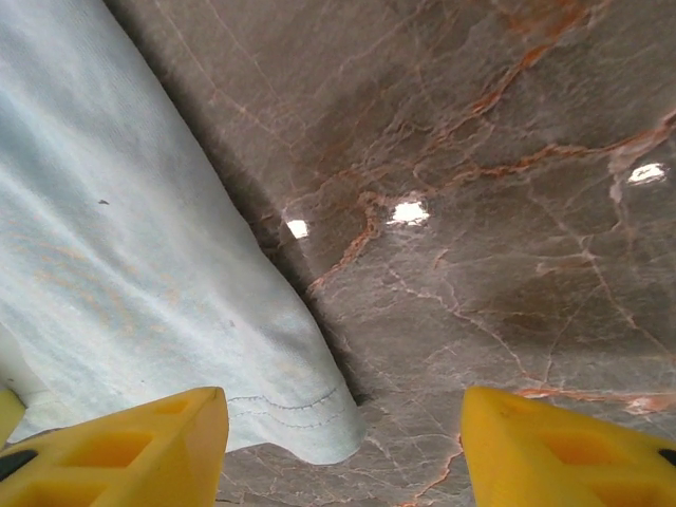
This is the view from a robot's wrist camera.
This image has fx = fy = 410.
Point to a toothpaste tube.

The camera can't see the toothpaste tube from here.

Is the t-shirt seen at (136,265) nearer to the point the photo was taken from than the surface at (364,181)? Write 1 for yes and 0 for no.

0

